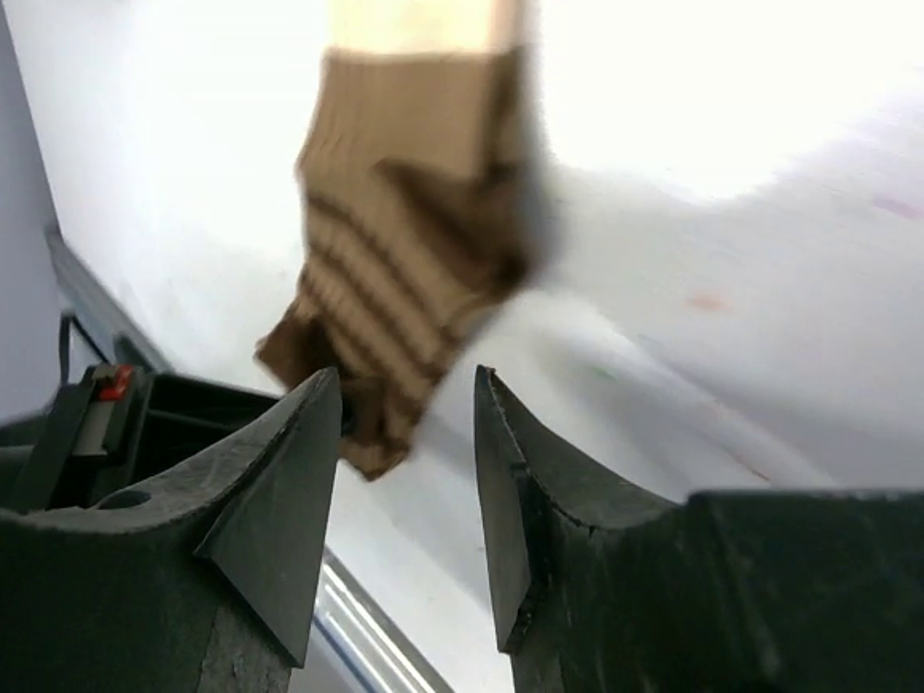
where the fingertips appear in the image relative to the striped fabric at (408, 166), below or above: below
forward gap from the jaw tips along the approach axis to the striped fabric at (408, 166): 0.075 meters
